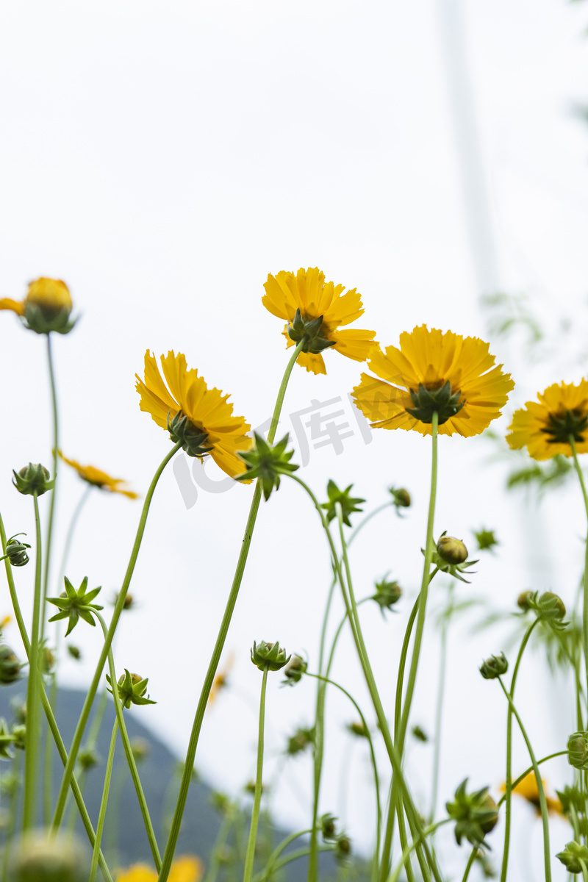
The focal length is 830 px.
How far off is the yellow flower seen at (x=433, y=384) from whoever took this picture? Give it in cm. Roughly 28 centimeters.
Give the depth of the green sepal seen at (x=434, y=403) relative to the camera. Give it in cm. Roughly 28 centimeters.
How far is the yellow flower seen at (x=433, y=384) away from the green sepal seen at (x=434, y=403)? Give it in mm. Roughly 6 millimeters.
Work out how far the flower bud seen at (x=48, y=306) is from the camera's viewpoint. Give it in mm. Roughly 252 millimeters.
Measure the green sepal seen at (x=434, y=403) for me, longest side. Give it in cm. Roughly 2 centimeters.
